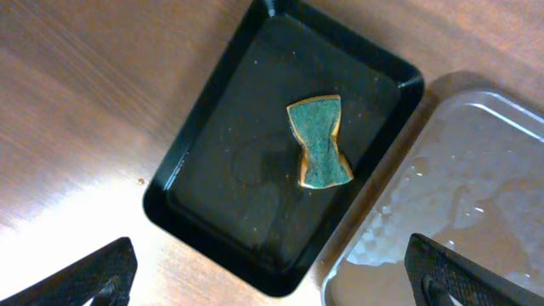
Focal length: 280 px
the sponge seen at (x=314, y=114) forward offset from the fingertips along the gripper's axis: 19.7 cm
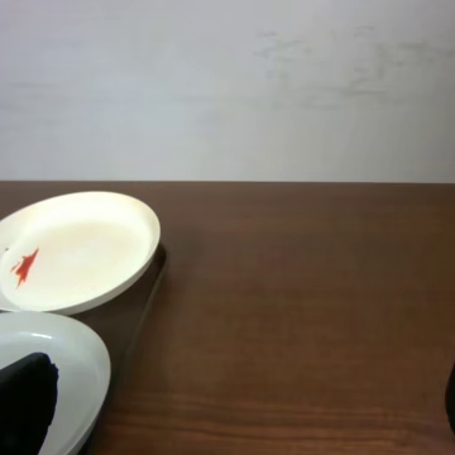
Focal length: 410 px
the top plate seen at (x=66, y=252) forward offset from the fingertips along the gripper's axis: 31.5 cm
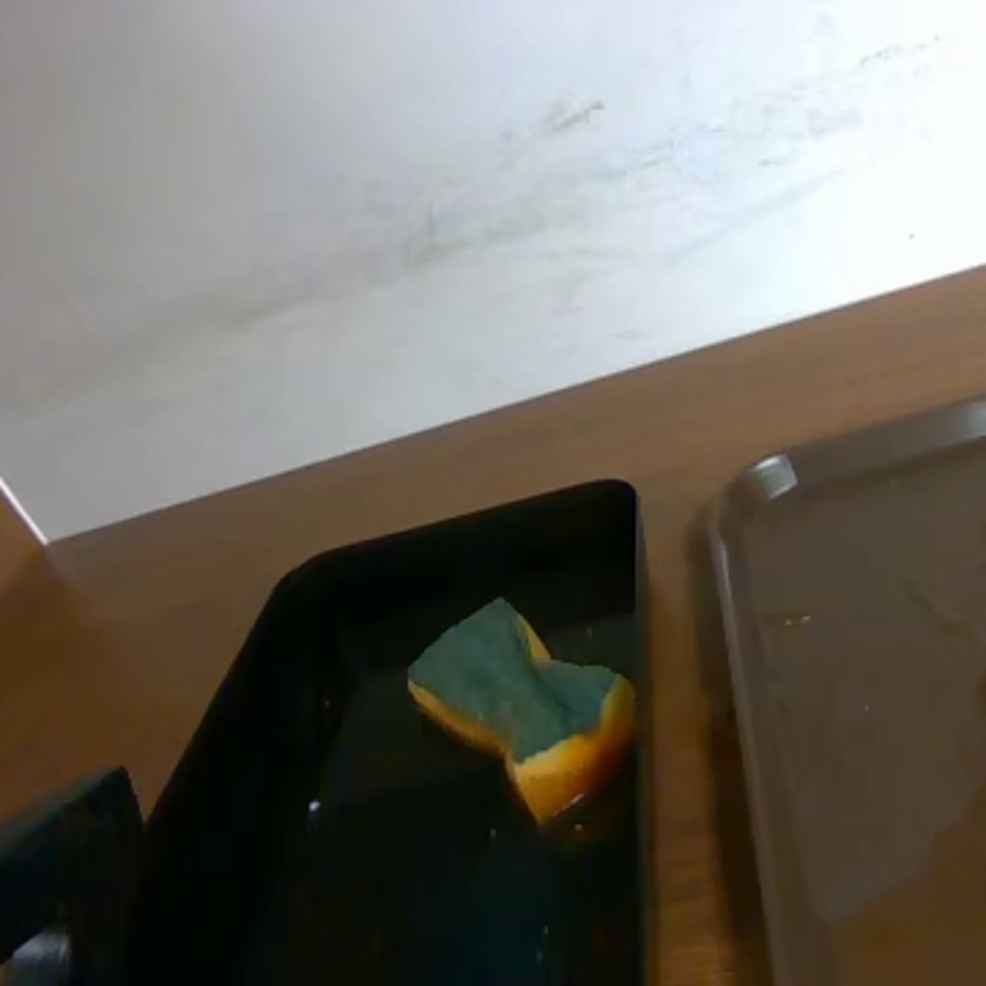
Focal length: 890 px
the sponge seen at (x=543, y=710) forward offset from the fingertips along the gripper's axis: 18.1 cm
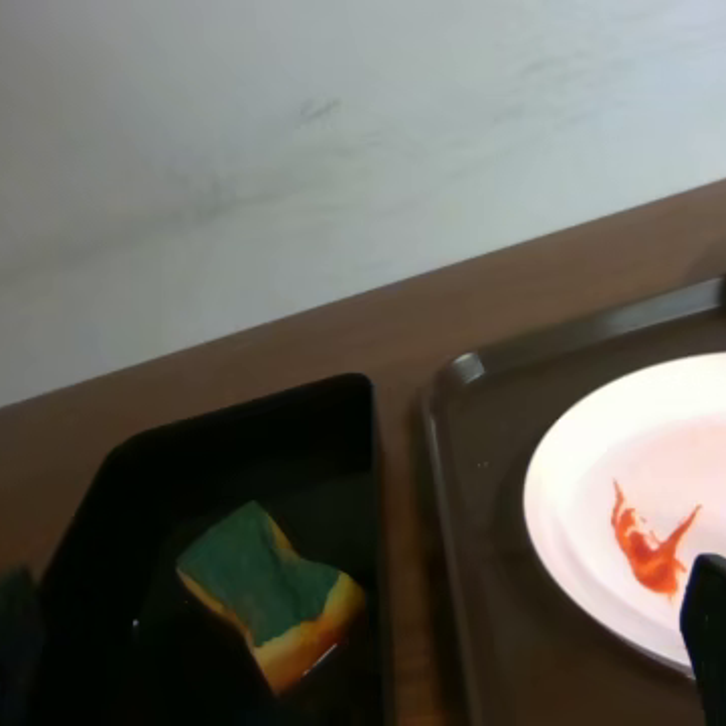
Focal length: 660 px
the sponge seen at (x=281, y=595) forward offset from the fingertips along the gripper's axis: 15.6 cm
